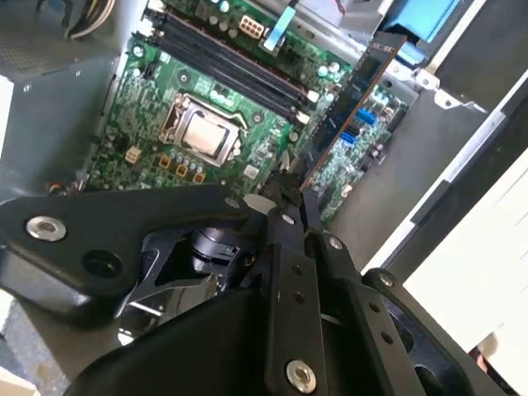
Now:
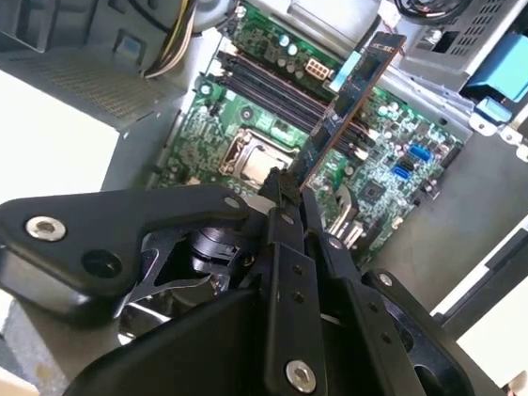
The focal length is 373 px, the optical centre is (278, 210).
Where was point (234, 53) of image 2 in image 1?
[161, 9]
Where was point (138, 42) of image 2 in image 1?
[63, 1]
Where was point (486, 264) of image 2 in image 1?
[411, 220]
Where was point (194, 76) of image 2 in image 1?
[126, 38]
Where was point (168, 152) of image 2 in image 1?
[106, 120]
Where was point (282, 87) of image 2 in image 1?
[217, 47]
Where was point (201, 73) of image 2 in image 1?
[133, 34]
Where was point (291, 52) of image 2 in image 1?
[223, 9]
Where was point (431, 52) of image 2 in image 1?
[362, 3]
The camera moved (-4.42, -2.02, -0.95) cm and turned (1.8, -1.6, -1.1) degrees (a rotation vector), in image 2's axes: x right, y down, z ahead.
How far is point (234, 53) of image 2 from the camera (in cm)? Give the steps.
In image 1: (161, 9)
Lens distortion: small
Without the rotation = (161, 9) rotated by (-1.8, 1.6, 1.1) degrees = (178, 23)
Disparity in x = 178 - 234 = -56 px
Pixels from centre = 178 - 278 = -100 px
Depth = (focal length * move right - pixels from centre * move ahead) / disparity = (373 * (-4.42) - (-100) * (-0.95)) / (-56) = (-1648.66 - 95) / (-56) = -1743.66 / (-56) = 31.1 cm
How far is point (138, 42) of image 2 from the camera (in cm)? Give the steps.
In image 1: (63, 1)
Lens distortion: small
Without the rotation = (63, 1) rotated by (-1.8, 1.6, 1.1) degrees = (84, 15)
Disparity in x = 84 - 138 = -54 px
Pixels from centre = 84 - 278 = -194 px
Depth = (focal length * move right - pixels from centre * move ahead) / disparity = (373 * (-4.42) - (-194) * (-0.95)) / (-54) = (-1648.66 - 184.3) / (-54) = -1832.96 / (-54) = 33.9 cm
